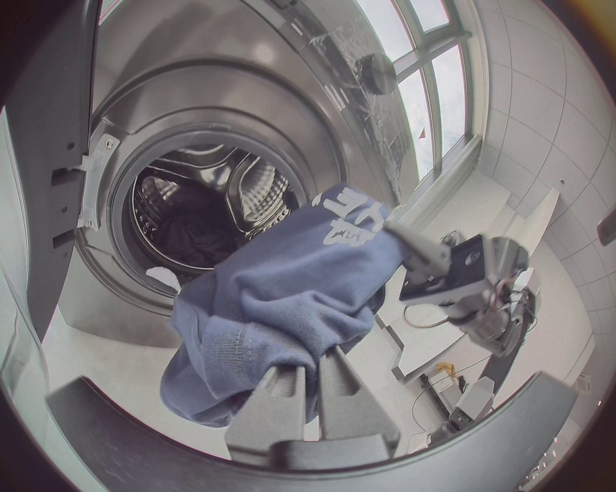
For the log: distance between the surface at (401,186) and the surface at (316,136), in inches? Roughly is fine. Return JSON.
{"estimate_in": 9}
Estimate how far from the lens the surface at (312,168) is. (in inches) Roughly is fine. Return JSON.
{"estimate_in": 9}
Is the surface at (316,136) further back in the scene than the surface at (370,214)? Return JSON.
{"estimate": true}
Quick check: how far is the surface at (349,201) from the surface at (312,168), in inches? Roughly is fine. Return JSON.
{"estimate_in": 4}
